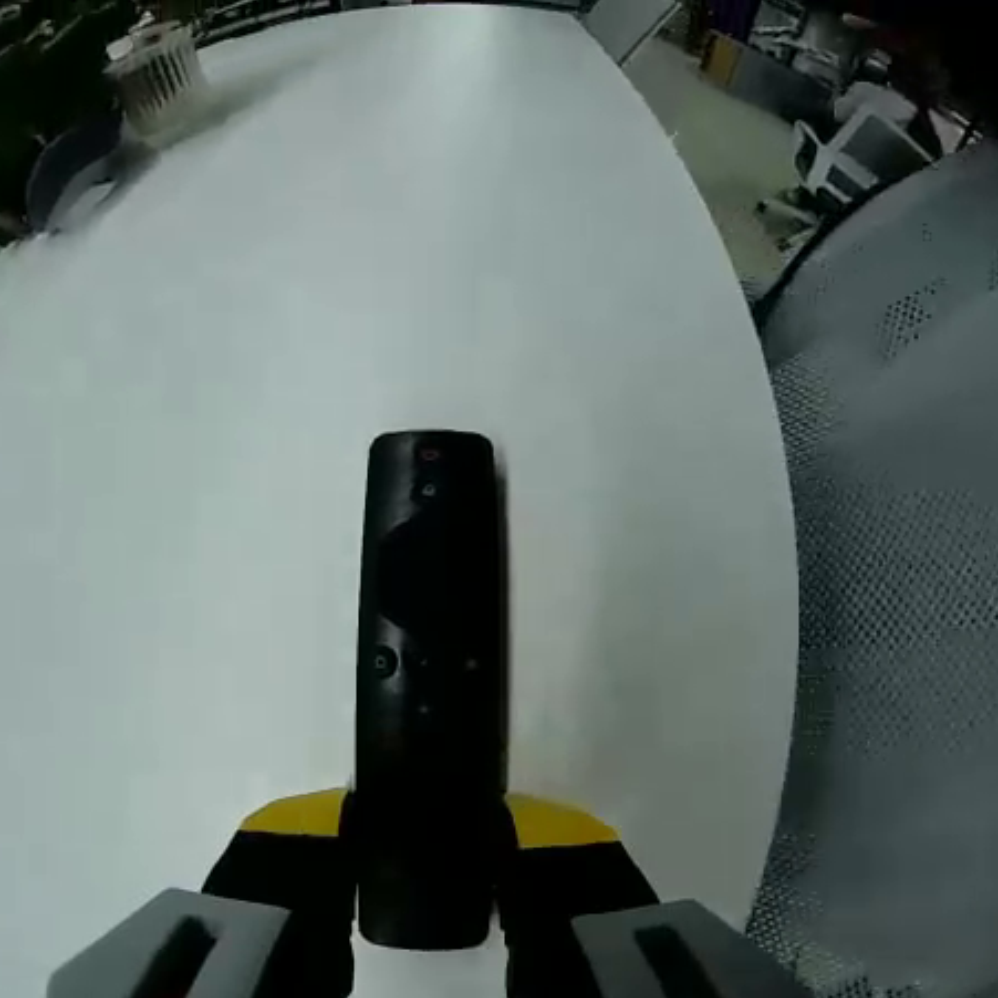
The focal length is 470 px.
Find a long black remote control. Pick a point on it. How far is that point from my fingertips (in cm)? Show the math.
Where the fingertips would meet: pixel (424, 743), depth ≈ 12.4 cm
Long black remote control: pixel (425, 802), depth ≈ 9.9 cm
Forward = object depth - fingertip depth = 9.9 - 12.4 = -2.5 cm
Right of the fingertips ≈ 0.1 cm
Down from the fingertips ≈ 0.5 cm
Total distance = √(forward² + right² + down²) = √((-2.5)² + 0.1² + 0.5²) = 2.6 cm
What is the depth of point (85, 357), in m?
0.174
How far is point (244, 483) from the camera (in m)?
0.149
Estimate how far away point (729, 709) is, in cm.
12.2
